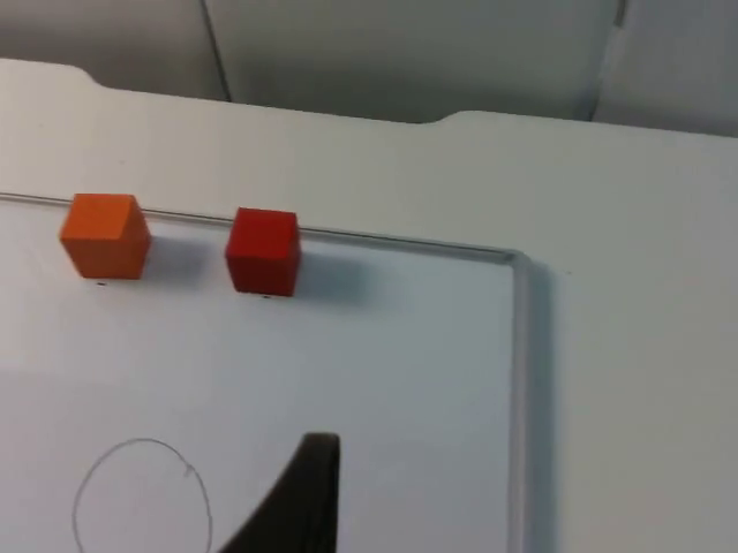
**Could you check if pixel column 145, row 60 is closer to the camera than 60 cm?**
No

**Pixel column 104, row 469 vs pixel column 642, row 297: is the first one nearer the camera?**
Yes

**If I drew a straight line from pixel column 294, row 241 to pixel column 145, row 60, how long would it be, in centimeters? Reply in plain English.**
Around 37.3 cm, point to point.

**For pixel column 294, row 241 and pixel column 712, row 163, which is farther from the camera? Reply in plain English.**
Farther: pixel column 712, row 163

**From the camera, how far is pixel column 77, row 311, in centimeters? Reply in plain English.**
Depth: 56.9 cm.

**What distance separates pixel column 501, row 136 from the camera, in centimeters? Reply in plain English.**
It's 68.1 cm away.

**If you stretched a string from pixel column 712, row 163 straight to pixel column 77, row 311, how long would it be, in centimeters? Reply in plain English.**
Estimated: 57.1 cm.

